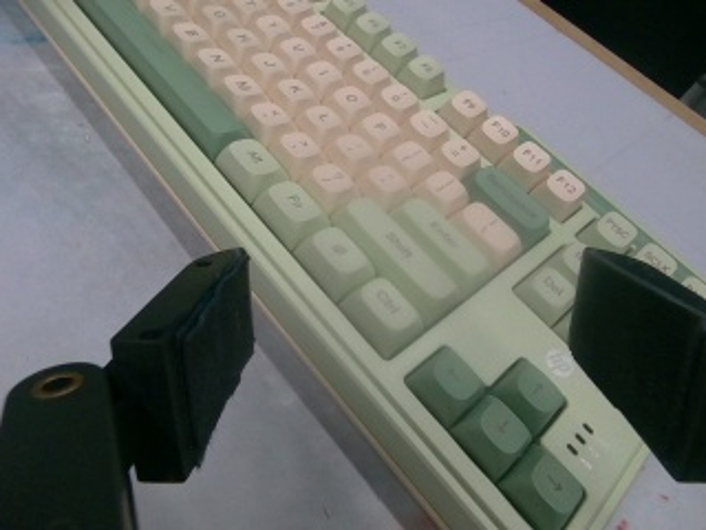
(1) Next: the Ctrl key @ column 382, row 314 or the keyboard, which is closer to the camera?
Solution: the Ctrl key
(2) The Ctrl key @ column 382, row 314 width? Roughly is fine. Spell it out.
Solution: one inch
